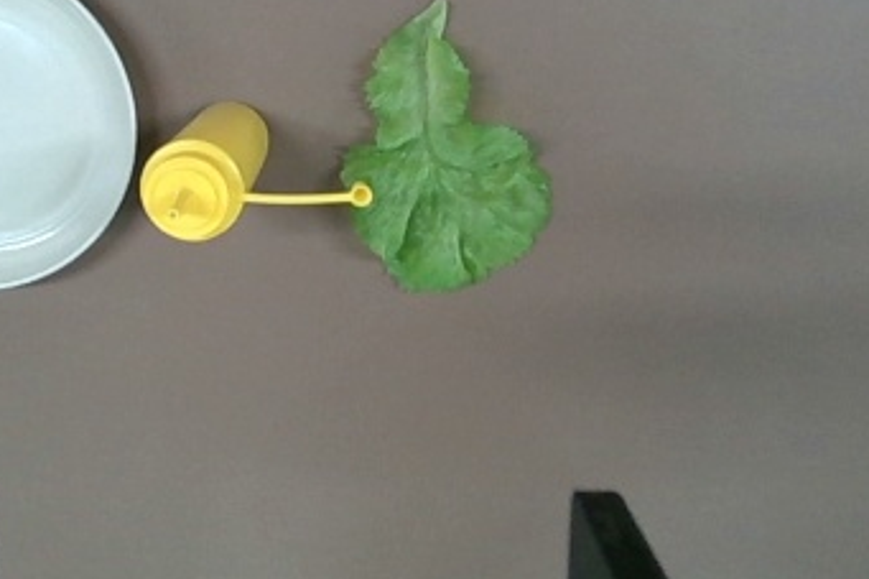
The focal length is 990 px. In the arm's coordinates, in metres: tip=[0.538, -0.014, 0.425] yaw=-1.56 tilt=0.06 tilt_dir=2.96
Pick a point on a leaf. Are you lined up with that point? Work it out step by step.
Leaf: at (459, 207)
Going straight down, the gripper lands at: (337, 131)
Gap right in the image: about 0.073 m
Gap up in the image: about -0.045 m
Image right, in the arm's axes = (cos(yaw), sin(yaw)) = (cos(-1.56), sin(-1.56)) = (0.011, -1.000)
Image up, in the arm's axes = (-sin(yaw), cos(yaw)) = (1.000, 0.011)
Move = gap right * image right + gap up * image up = 0.073 * (0.011, -1.000) + (-0.045) * (1.000, 0.011) = (-0.044, -0.073) m
Target = tip + move = (0.538, -0.014) + (-0.044, -0.073) = (0.494, -0.087) m
Distance to move = sqrt((-0.044)^2 + (-0.073)^2) = 0.085 m
Lined up (within 0.02 m)? 0.085 >= 0.02, so no
